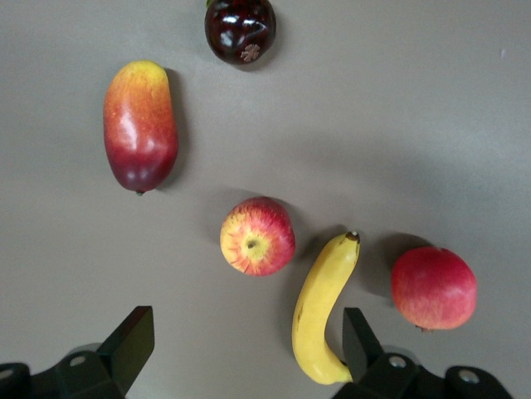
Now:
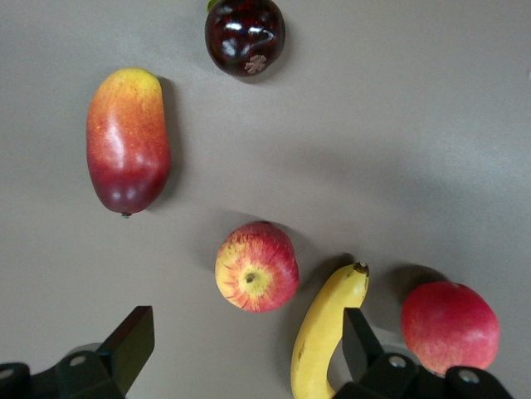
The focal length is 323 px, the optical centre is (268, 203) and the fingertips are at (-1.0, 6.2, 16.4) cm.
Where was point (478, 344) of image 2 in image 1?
[456, 298]
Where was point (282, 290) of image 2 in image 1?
[280, 254]
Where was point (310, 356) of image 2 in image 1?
[308, 317]
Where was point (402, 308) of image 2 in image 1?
[391, 272]
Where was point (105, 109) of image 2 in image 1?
[120, 97]
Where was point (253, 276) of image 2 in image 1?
[254, 243]
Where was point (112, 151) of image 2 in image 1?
[126, 135]
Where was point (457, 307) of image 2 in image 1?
[439, 268]
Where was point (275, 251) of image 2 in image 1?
[272, 219]
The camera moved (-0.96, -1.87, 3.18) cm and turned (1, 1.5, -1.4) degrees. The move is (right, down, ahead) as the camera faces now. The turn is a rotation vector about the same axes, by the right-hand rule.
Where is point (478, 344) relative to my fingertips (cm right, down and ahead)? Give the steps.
Match in image 1: (456, 298)
Lens distortion: small
Without the rotation = (456, 298) rotated by (-1, -1.5, 1.4) degrees = (443, 307)
Shift in y = 307 − 344 = -37 px
Pixels from centre = 307 − 203 = 104 px
Depth = (focal length × move down − pixels from centre × move ahead) ÷ shift = (323 × (-1.87) − 104 × 3.18) ÷ (-37) = (-604.01 − 330.72) ÷ (-37) = -934.73 ÷ (-37) = 25.3 cm
Right of the camera ≈ 16.7 cm
Down from the camera ≈ 11.2 cm
From the fingertips = (right, down, depth) − fingertips = (16.7, 11.2, 25.3) − (-1.0, 6.2, 16.4) = (17.7, 5.0, 8.9) cm
Is that point where the fingertips would close? no
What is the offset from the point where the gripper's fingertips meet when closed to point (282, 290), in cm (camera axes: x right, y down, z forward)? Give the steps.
Match in image 1: (280, 254)
Lens distortion: small
Without the rotation = (280, 254) rotated by (-1, -1.5, 1.4) degrees = (270, 260)
Shift in y = 260 − 290 = -30 px
Pixels from centre = 260 − 203 = 57 px
Depth = (focal length × move down − pixels from centre × move ahead) ÷ shift = (323 × (-1.87) − 57 × 3.18) ÷ (-30) = (-604.01 − 181.26) ÷ (-30) = -785.27 ÷ (-30) = 26.2 cm
Right of the camera = (x − centre x) × depth ÷ focal length = (282 − 268) × 26.2 ÷ 323 = 1.1 cm
Down from the camera = (y − centre y) × depth ÷ focal length = (290 − 203) × 26.2 ÷ 323 = 7.1 cm
From the fingertips = (right, down, depth) − fingertips = (1.1, 7.1, 26.2) − (-1.0, 6.2, 16.4) = (2.1, 0.9, 9.8) cm
Is that point where the fingertips would close? no
